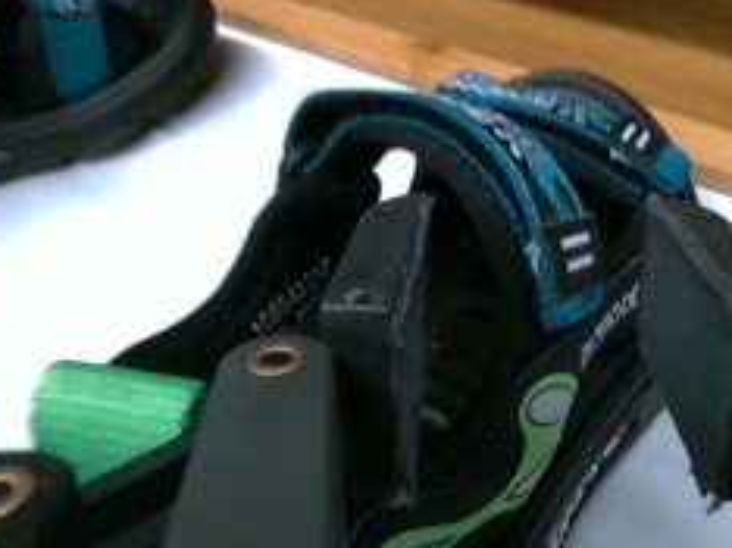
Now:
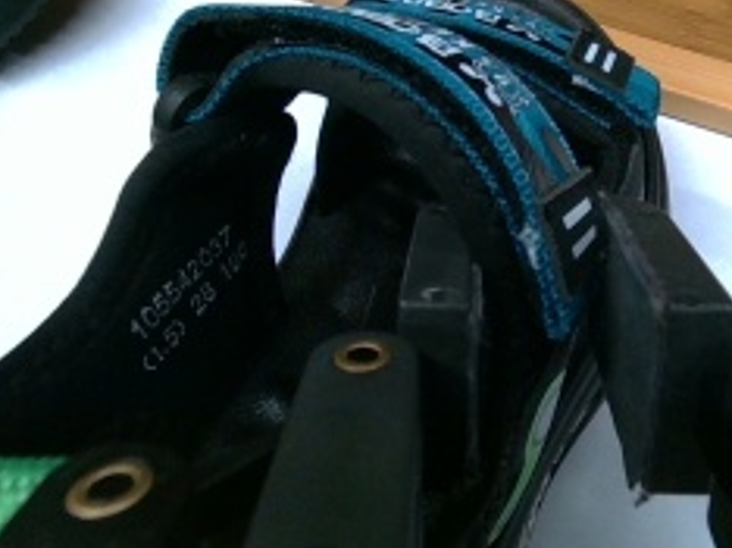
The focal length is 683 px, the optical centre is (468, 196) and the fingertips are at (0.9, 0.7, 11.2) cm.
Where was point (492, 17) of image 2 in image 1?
[548, 103]
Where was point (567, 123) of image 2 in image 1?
[604, 187]
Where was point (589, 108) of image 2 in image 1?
[623, 177]
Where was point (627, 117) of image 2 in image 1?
[655, 185]
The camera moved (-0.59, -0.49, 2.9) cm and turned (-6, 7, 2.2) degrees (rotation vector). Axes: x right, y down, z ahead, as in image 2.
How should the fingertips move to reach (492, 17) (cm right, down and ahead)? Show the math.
In image 1: (548, 103)
Lens distortion: small
Corrected for the turn = (548, 103) rotated by (6, -7, -2.2) degrees = (460, 28)
Parallax in x = 460 - 492 = -32 px
Pixels from centre = 460 - 468 = -8 px
Depth = (focal length * move right - pixels from centre * move ahead) / parallax = (683 * (-0.59) - (-8) * 2.9) / (-32) = (-402.97 - (-23.2)) / (-32) = -379.77 / (-32) = 11.9 cm
Right of the camera = (x - centre x) * depth / focal length = (492 - 468) * 11.9 / 683 = 0.4 cm
Down from the camera = (y - centre y) * depth / focal length = (17 - 196) * 11.9 / 683 = -3.1 cm
From the fingertips = (right, down, depth) - fingertips = (0.4, -3.1, 11.9) - (0.9, 0.7, 11.2) = (-0.5, -3.8, 0.7) cm
Between the fingers? no
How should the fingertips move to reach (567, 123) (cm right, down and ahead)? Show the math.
In image 1: (604, 187)
Lens distortion: small
Corrected for the turn = (604, 187) rotated by (6, -7, -2.2) degrees = (518, 112)
Parallax in x = 518 - 567 = -49 px
Pixels from centre = 518 - 468 = 50 px
Depth = (focal length * move right - pixels from centre * move ahead) / parallax = (683 * (-0.59) - 50 * 2.9) / (-49) = (-402.97 - 145) / (-49) = -547.97 / (-49) = 11.2 cm
Right of the camera = (x - centre x) * depth / focal length = (567 - 468) * 11.2 / 683 = 1.6 cm
Down from the camera = (y - centre y) * depth / focal length = (123 - 196) * 11.2 / 683 = -1.2 cm
From the fingertips = (right, down, depth) - fingertips = (1.6, -1.2, 11.2) - (0.9, 0.7, 11.2) = (0.7, -1.9, 0.0) cm
Between the fingers? maybe
